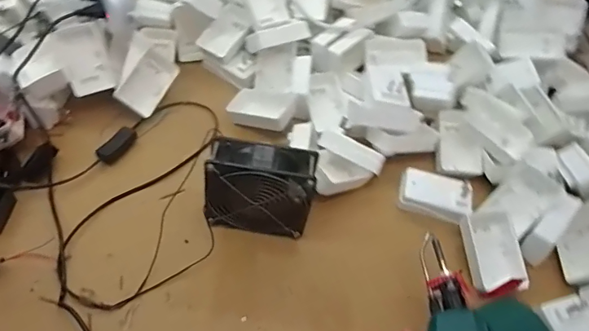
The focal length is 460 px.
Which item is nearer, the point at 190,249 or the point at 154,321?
the point at 154,321

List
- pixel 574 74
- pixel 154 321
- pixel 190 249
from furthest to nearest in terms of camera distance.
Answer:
1. pixel 574 74
2. pixel 190 249
3. pixel 154 321

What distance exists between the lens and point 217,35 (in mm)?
706

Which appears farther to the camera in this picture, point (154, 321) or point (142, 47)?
point (142, 47)

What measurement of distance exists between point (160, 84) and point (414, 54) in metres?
0.388

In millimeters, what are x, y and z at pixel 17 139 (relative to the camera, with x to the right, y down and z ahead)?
(-351, -34, 553)

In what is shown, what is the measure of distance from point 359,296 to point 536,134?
1.190 feet

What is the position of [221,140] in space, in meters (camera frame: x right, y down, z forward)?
(-0.079, -0.027, 0.490)

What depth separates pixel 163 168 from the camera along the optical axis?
593 mm

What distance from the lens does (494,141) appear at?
2.174ft

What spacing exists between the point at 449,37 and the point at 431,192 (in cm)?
32.6

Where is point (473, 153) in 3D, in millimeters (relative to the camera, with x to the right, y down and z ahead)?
(244, -16, 649)

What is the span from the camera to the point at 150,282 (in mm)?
497

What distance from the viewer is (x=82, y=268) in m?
0.494

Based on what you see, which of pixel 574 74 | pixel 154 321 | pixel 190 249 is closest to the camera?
pixel 154 321

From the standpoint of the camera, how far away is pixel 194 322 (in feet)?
1.574

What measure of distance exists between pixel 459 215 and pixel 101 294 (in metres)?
0.431

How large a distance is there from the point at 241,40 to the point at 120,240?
0.354 meters

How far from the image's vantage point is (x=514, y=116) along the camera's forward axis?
67.2 centimetres

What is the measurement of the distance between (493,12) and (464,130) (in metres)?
0.256

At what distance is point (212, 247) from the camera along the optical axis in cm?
53.3

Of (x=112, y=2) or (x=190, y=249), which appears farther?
(x=112, y=2)

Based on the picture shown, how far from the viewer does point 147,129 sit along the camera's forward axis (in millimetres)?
629
